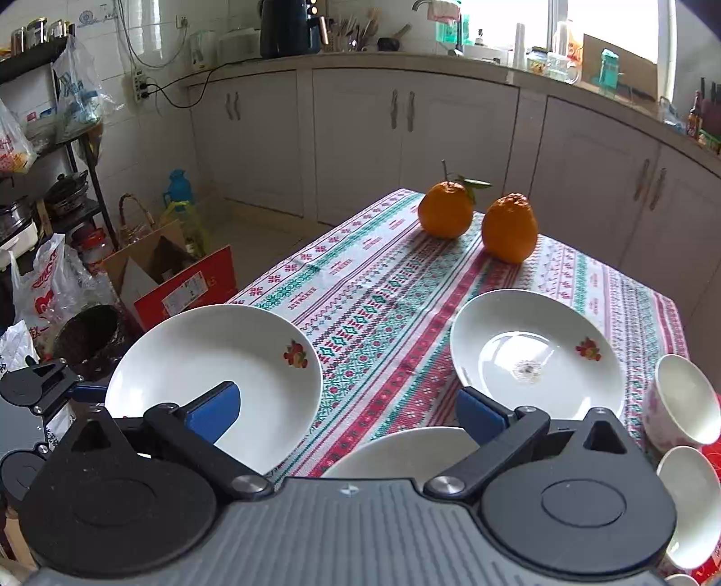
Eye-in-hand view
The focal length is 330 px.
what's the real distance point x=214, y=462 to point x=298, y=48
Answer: Around 1460 millimeters.
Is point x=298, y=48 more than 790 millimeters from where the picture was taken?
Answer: yep
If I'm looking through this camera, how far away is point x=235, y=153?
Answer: Depth: 1491 millimeters.
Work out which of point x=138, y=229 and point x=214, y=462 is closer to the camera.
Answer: Point x=214, y=462, I think.
